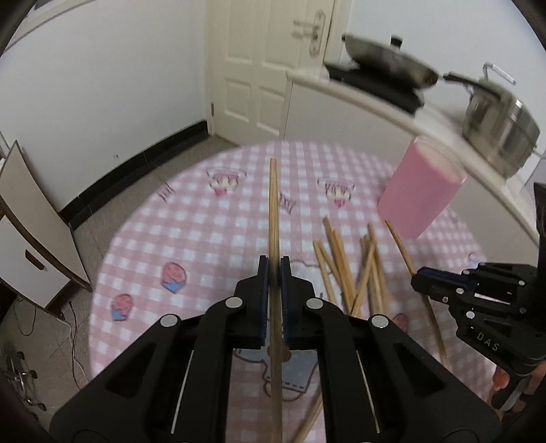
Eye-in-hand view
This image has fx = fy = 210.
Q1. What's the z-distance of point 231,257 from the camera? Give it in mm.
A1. Around 201 millimeters.

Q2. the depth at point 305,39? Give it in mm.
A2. About 756 millimeters from the camera.

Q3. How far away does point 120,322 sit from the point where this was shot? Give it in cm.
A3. It's roughly 13.7 centimeters from the lens.

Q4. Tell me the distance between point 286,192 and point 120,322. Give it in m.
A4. Approximately 0.242 meters.

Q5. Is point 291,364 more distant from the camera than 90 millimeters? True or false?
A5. True.

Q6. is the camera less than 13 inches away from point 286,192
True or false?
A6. True.

